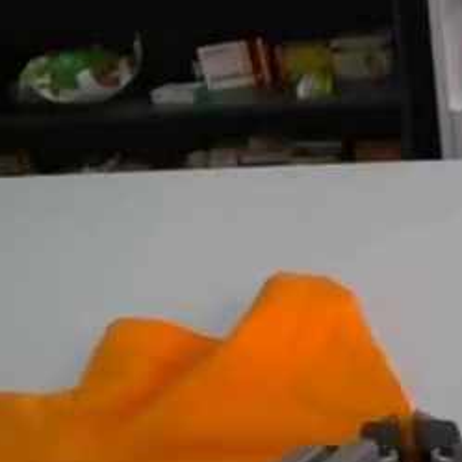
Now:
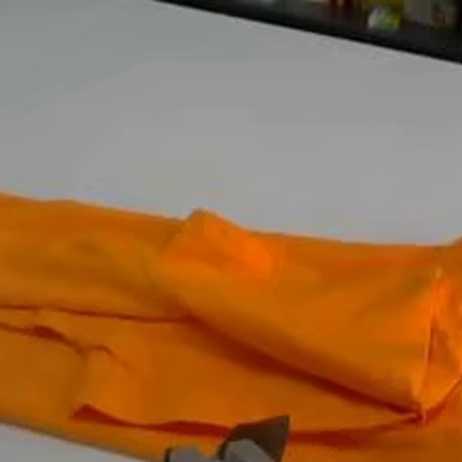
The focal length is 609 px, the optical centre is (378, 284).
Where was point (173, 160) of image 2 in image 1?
out of view
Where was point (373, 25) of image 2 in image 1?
[304, 95]
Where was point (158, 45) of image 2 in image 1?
out of view
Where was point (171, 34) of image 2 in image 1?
out of view
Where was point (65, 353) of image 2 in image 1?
out of view
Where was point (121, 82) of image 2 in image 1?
out of view
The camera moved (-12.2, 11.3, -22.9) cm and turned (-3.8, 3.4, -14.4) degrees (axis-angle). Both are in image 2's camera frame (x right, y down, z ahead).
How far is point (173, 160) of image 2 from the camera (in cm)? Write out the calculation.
Match in image 1: out of view, so can't triangulate
Depth by eye: about 44.8 cm
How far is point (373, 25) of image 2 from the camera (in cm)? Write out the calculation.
Match in image 1: (304, 95)
Lens distortion: small
Without the rotation = (304, 95) rotated by (3.8, -3.4, 14.4) degrees = (321, 31)
Shift in x = 321 - 373 = -52 px
Pixels from centre = 321 - 378 = -57 px
Depth = (focal length * move right - pixels from centre * move ahead) / shift = (609 * (-12.2) - (-57) * (-22.9)) / (-52) = (-7429.8 - 1305.3) / (-52) = -8735.1 / (-52) = 168.0 cm
